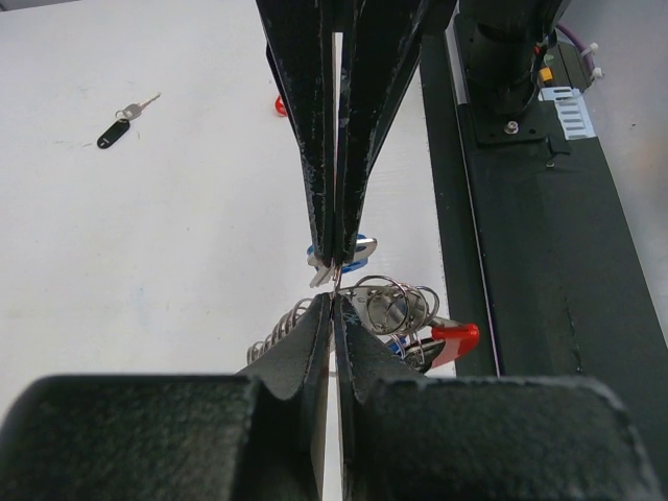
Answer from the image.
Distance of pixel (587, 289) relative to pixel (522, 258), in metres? around 0.058 m
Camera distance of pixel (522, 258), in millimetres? around 368 mm
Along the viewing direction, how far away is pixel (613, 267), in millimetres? around 352 mm
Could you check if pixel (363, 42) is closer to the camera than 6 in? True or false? true
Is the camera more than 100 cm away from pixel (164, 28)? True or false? false
